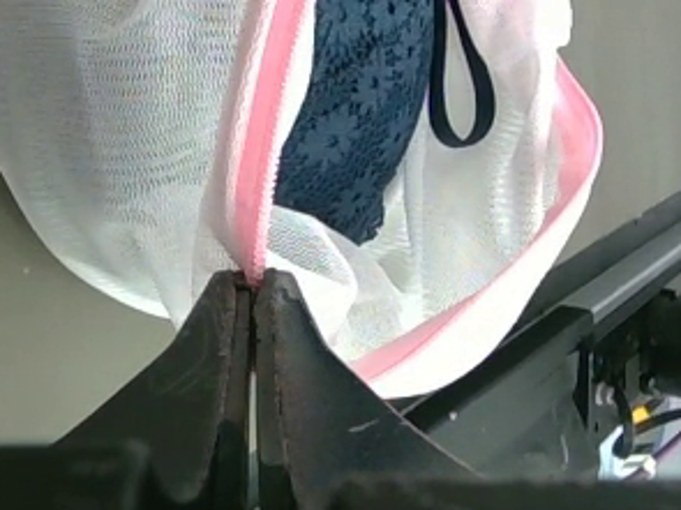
deeper object, point x=227, y=215 vs point x=49, y=416 = point x=49, y=416
camera range to point x=236, y=340 (cm) = 11
point x=571, y=155 z-depth (cm) = 25
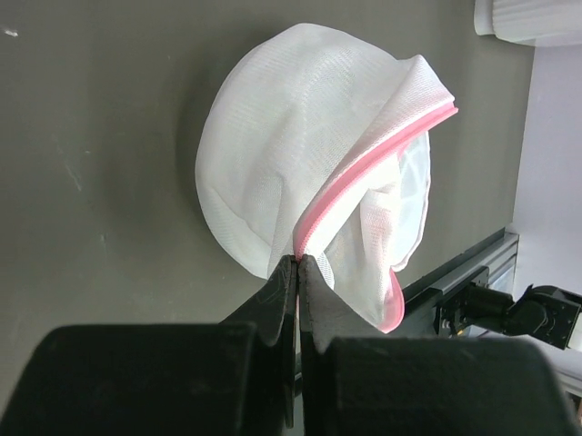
deeper object, point x=470, y=95 vs point x=122, y=55 = point x=470, y=95
camera range to point x=195, y=234 (cm) = 21
point x=170, y=312 z-depth (cm) = 21
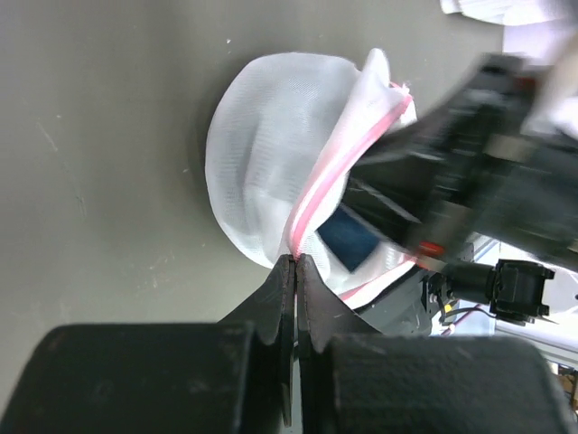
camera range to point x=113, y=225 (cm) = 20
point x=300, y=162 z-depth (cm) = 18
